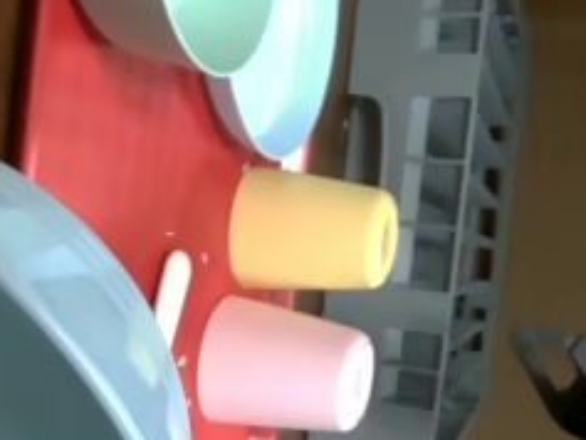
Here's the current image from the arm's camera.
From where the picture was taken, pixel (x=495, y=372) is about 104.7 cm away.
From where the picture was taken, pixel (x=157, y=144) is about 37.1 cm away.
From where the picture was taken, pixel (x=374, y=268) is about 45.1 cm away.
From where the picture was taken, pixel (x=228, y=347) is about 43.2 cm away.
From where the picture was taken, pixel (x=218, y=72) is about 32.1 cm away.
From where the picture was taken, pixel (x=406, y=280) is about 65.6 cm away.
